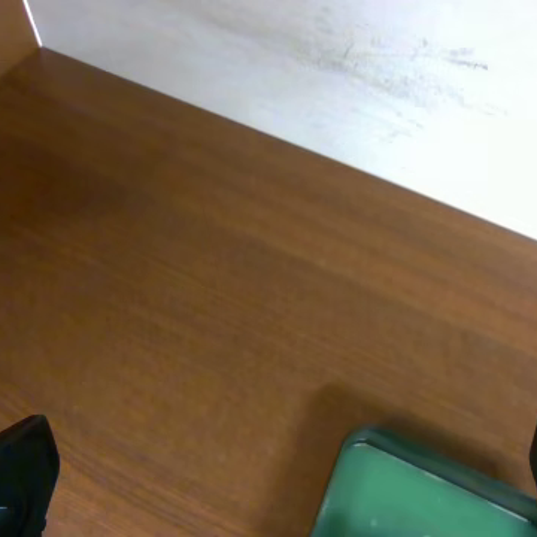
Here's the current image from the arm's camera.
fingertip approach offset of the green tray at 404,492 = 20 centimeters
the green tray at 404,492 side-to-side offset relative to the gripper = 9 centimeters right
